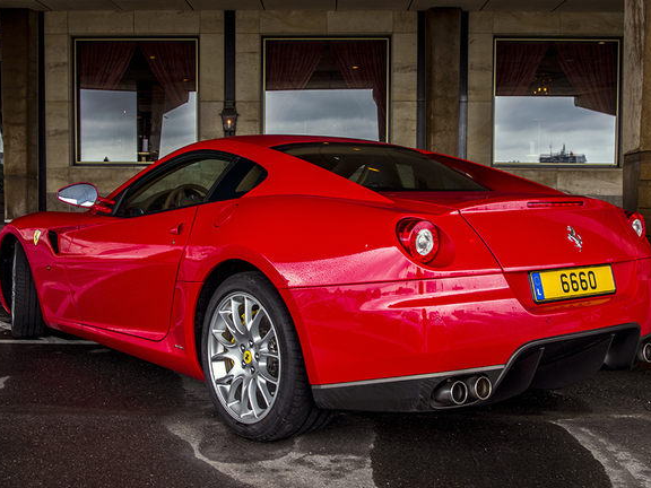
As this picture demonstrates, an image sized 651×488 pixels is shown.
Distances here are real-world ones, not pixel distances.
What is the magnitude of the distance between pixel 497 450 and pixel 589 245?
865 millimetres

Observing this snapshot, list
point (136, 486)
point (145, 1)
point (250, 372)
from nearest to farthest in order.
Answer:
point (136, 486), point (250, 372), point (145, 1)

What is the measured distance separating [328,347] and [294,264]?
0.32 meters

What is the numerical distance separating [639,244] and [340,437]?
4.86 feet

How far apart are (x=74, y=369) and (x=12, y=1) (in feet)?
39.3

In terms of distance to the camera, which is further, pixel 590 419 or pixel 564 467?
pixel 590 419

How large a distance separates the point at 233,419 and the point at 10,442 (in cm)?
87

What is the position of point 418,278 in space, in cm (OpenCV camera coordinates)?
(31, 11, 212)

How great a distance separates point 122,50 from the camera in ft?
46.0

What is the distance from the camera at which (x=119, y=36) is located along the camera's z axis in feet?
45.5

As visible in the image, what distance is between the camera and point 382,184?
9.40ft

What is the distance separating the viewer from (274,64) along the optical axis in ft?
45.3

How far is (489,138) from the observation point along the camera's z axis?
1350 centimetres

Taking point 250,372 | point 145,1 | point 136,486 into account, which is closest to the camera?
point 136,486

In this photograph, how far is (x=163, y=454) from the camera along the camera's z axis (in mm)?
2450

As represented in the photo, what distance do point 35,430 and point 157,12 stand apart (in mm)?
12502

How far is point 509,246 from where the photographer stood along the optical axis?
229 cm

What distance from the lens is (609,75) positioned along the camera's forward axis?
13.8m

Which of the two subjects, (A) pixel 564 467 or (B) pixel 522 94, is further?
(B) pixel 522 94

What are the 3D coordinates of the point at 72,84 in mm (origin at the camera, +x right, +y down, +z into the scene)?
(-5436, -3441, 13986)

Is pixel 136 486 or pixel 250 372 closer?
pixel 136 486

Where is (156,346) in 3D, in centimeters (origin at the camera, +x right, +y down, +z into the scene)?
(-79, 48, 303)

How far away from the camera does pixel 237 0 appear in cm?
1290
